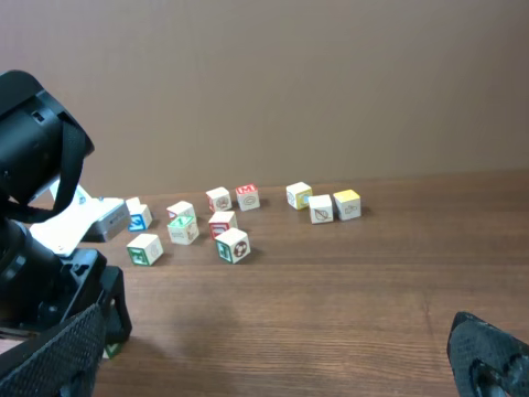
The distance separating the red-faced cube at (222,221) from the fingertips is 40.2 centimetres.
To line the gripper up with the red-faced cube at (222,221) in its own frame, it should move 7.7 centimetres left and 16.1 centimetres down.
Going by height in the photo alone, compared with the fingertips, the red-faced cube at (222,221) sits higher.
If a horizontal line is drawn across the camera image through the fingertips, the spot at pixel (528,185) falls above it.
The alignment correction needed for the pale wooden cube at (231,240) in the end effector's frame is 5.7 centimetres left and 16.1 centimetres down.
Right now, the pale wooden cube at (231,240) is 35.3 centimetres from the gripper tips.
